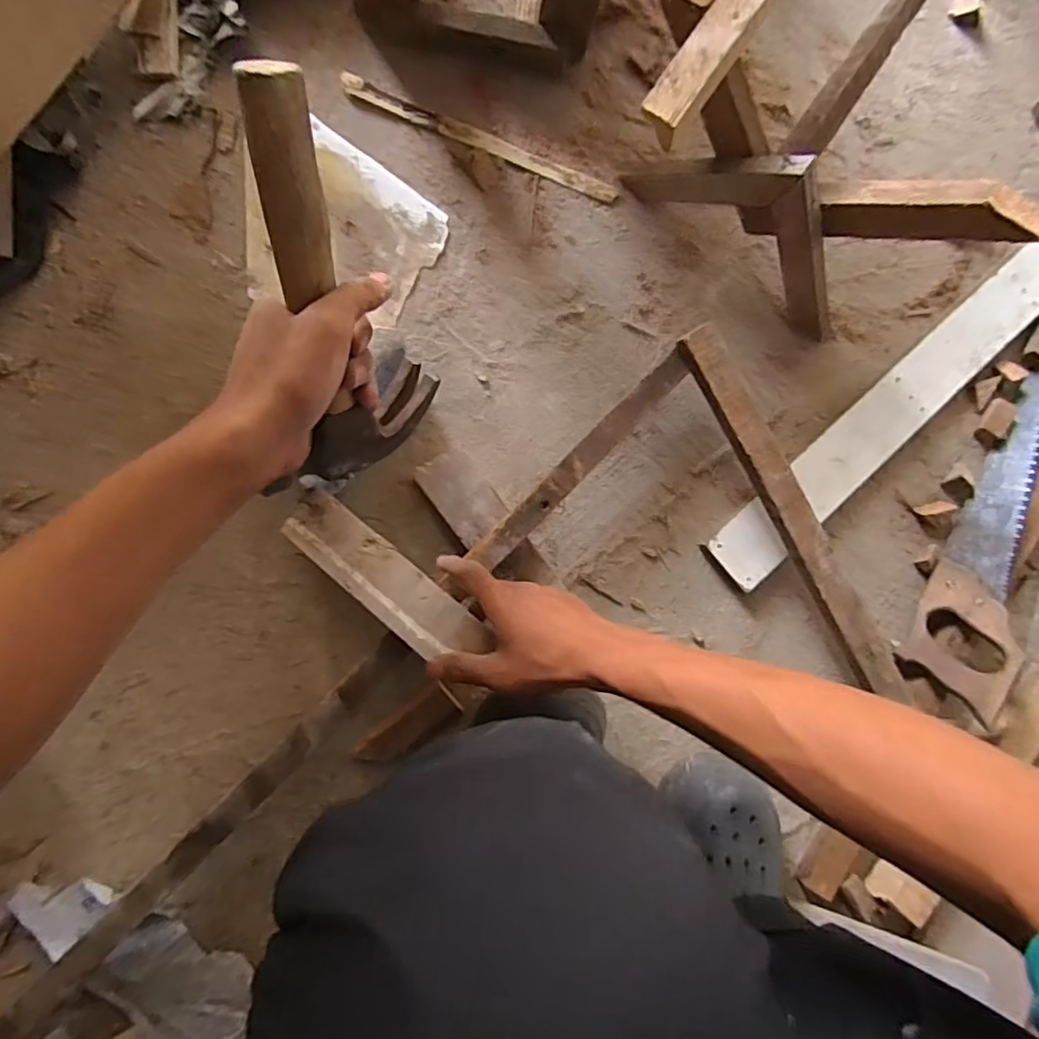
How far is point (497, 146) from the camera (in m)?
0.58
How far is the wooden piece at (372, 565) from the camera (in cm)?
49.4
